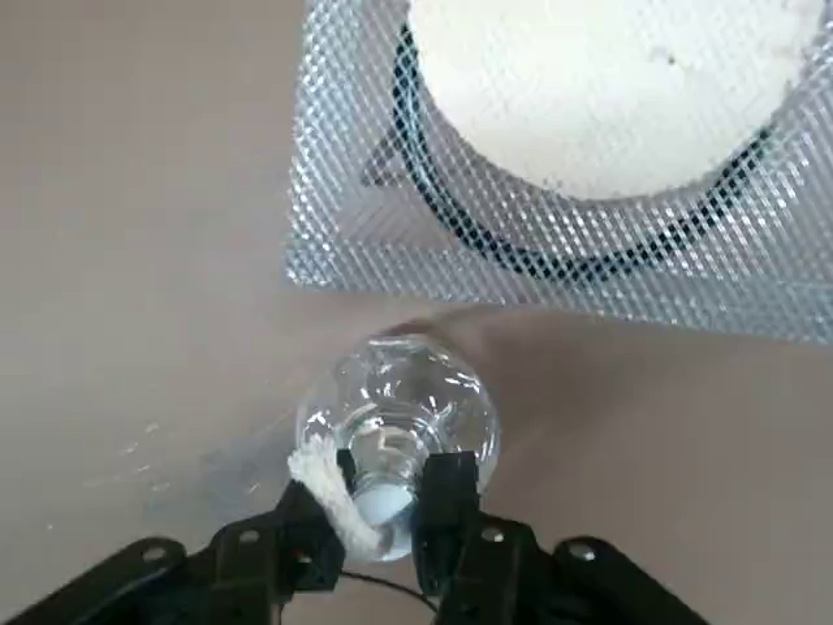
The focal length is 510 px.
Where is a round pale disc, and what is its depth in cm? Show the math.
Position in the image: (600, 77)
Edge pixels: (434, 100), (782, 100)
Span in the image = 782 - 434 = 348 px
Actual span ≈ 7.3 cm
Depth = focal length * actual span / span in the image = 510 * 7.3 / 348 = 10.7 cm
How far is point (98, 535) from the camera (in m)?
0.266
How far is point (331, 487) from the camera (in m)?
0.121
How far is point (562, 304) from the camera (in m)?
0.111
